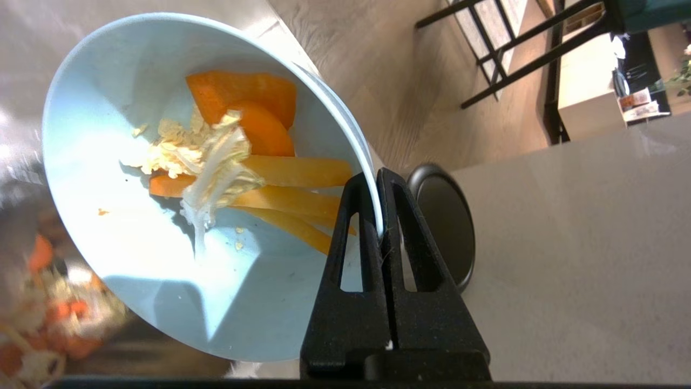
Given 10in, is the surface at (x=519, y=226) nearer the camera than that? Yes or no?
no
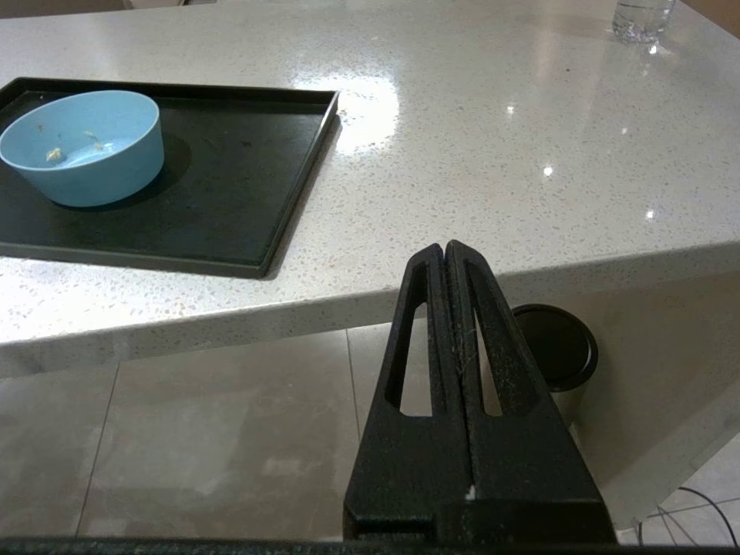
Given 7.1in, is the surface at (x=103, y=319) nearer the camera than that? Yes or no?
no
